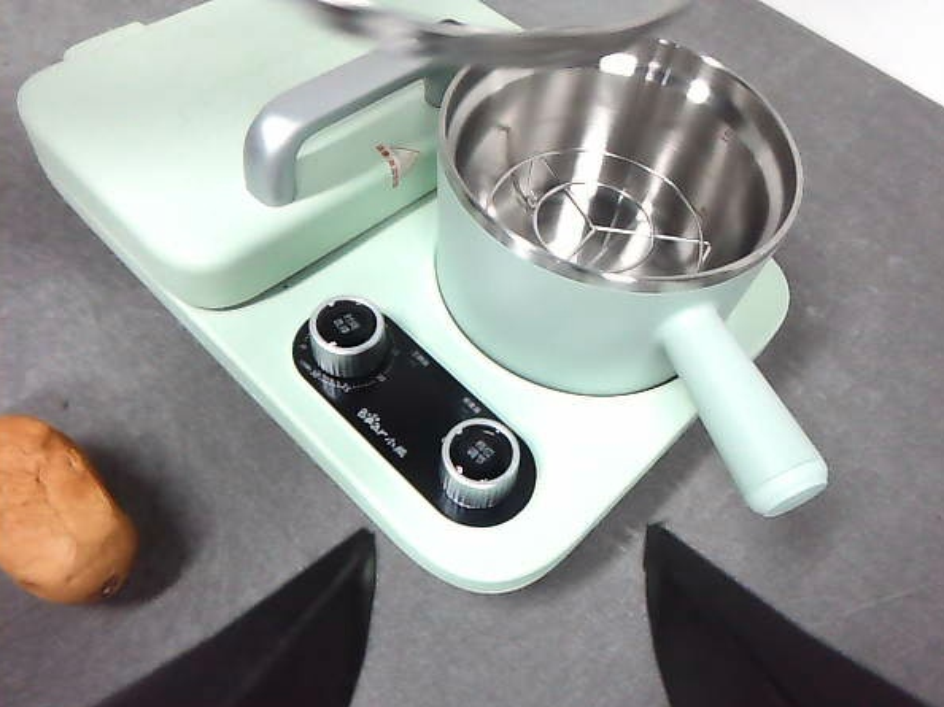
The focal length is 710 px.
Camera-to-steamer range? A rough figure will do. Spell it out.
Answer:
Thirty-seven centimetres.
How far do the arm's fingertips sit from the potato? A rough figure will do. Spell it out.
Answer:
Twenty-five centimetres.
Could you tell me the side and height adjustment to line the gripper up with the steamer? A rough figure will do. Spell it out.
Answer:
Five centimetres right, one centimetre up.
